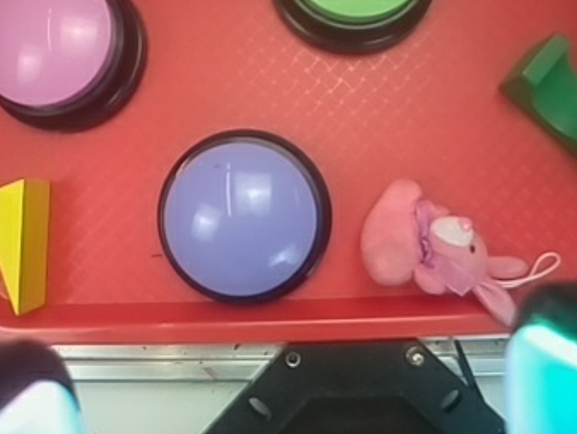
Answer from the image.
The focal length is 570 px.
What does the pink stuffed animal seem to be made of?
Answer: It seems to be made of soft plush fabric.
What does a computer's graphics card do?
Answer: It processes and produces the images shown on the screen.
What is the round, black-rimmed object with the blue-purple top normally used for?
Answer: Pressing, as a push button
Estimate the true distance between the toy at pixel x=427, y=243 and the point at x=533, y=192. A rough figure will do.
Answer: About 71 mm.
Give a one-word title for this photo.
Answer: Playthings
Does the gap between the lens and the toy at pixel x=427, y=243 exceed 590 mm?
Answer: nope
